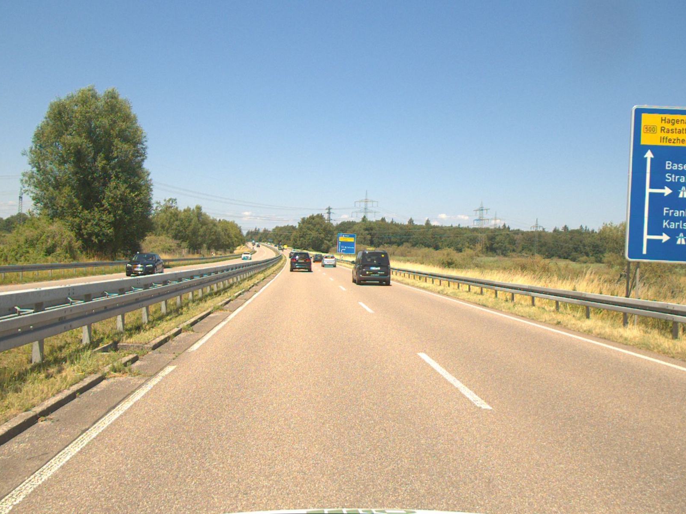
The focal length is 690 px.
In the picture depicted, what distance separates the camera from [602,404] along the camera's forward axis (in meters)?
7.37

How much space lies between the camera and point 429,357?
34.6 feet

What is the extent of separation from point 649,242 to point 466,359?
836cm

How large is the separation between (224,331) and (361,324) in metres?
3.37

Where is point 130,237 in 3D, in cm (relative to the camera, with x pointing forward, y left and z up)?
(6430, 1984, 179)

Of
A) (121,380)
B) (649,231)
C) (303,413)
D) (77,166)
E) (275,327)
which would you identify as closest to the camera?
(303,413)

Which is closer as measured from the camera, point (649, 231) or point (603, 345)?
point (603, 345)

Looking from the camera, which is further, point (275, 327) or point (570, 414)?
point (275, 327)

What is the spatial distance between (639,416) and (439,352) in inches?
179

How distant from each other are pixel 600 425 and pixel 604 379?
8.71ft

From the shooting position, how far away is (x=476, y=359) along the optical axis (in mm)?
10470

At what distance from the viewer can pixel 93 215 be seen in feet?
188

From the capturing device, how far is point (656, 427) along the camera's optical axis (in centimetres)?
643

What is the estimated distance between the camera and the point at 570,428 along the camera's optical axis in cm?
629

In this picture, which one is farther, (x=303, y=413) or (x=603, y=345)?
(x=603, y=345)

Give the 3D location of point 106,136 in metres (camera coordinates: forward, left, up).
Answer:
(58.91, 20.30, 9.84)

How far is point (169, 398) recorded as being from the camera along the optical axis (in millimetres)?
7201

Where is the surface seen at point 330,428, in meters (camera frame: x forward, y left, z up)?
(6.05, 0.11, -1.43)

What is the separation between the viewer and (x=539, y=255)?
65.5m

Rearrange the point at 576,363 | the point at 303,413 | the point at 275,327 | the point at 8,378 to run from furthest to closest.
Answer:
the point at 275,327 > the point at 576,363 > the point at 8,378 > the point at 303,413

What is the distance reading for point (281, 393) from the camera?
296 inches

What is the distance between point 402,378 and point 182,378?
8.90 feet

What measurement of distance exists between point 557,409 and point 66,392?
4990mm
